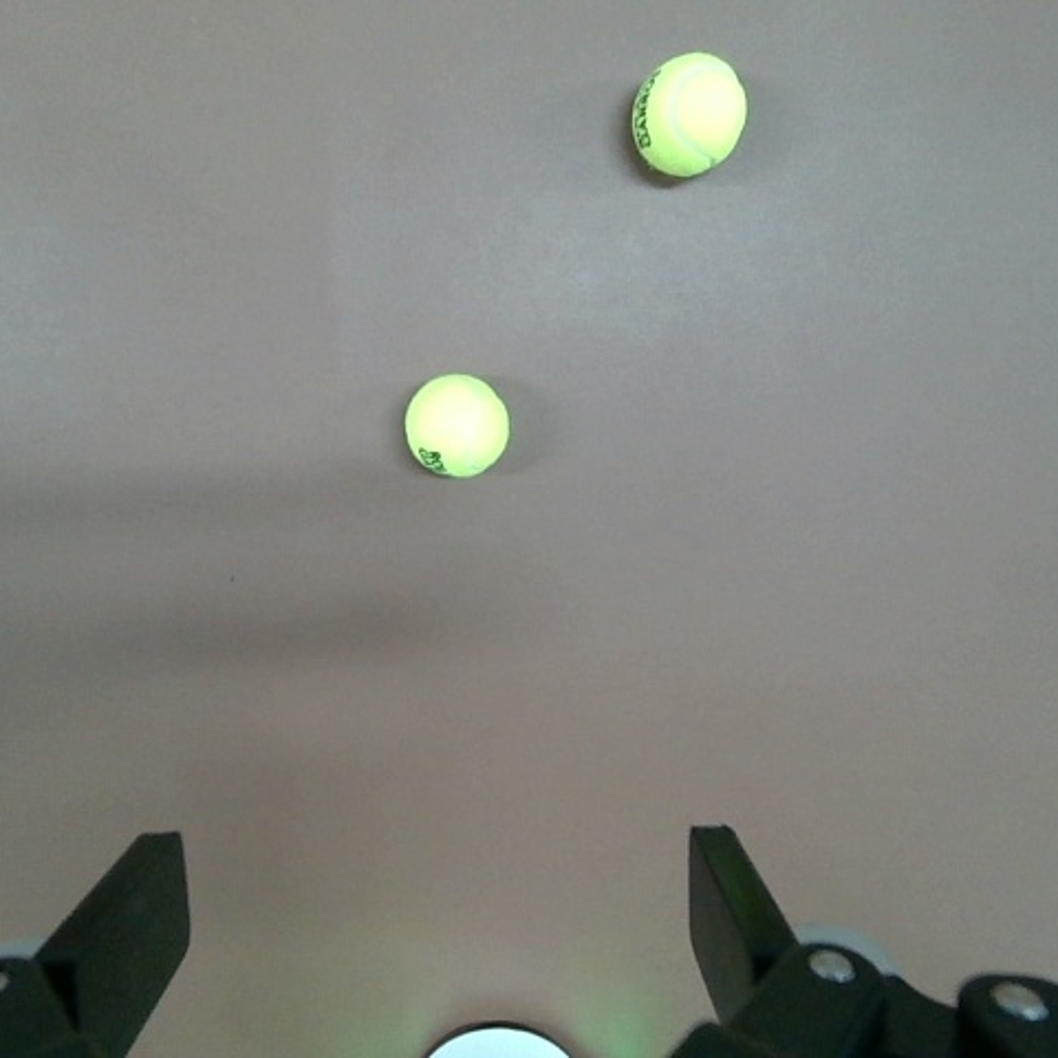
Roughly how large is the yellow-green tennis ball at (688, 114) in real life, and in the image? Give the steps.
Physical size: about 6.5 cm
Opposite edges: (658, 69), (720, 161)
Size in pixels = sqrt((720 - 658)^2 + (161 - 69)^2) = 111 px
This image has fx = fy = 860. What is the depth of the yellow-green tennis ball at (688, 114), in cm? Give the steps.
Depth = focal length * physical size / size in pixels = 860 * 6.5 / 111 = 50.4 cm
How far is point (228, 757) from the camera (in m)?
0.650
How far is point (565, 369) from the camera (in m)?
0.588
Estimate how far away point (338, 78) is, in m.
0.548
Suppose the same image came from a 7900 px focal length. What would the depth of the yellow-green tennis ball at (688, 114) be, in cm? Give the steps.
Depth = focal length * physical size / size in pixels = 7900 * 6.5 / 111 = 462.6 cm
